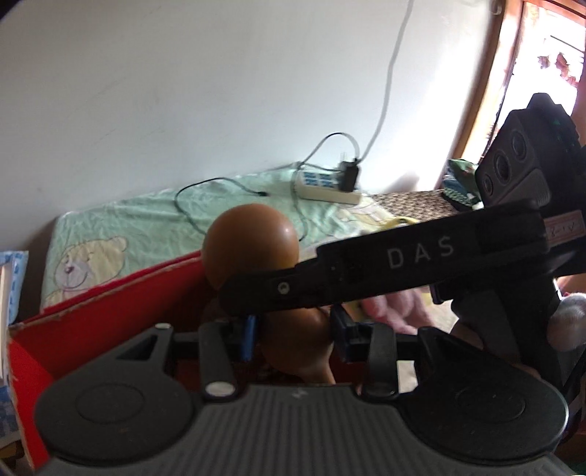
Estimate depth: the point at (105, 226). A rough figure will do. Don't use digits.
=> forty-three centimetres
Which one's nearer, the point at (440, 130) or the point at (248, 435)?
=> the point at (248, 435)
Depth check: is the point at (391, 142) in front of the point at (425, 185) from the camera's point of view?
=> yes
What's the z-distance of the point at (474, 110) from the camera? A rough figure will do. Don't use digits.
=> one hundred twelve centimetres
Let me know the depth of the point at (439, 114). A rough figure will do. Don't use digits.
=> one hundred two centimetres
